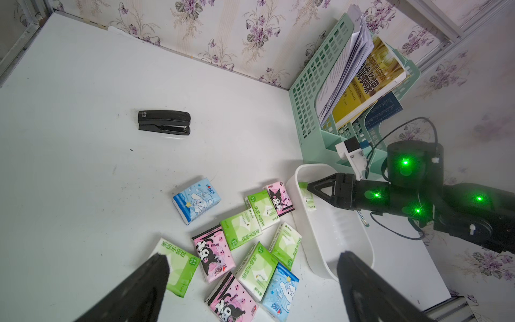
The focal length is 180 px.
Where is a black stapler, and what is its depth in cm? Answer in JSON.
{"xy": [161, 121], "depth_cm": 37.9}
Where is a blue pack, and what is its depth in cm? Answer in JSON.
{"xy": [199, 197], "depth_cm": 35.0}
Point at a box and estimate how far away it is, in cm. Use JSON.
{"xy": [240, 226], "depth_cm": 35.2}
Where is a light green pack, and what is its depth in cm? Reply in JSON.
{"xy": [254, 272], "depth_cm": 32.2}
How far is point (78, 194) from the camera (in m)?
0.292
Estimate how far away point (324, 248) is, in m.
0.440
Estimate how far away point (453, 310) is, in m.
0.532
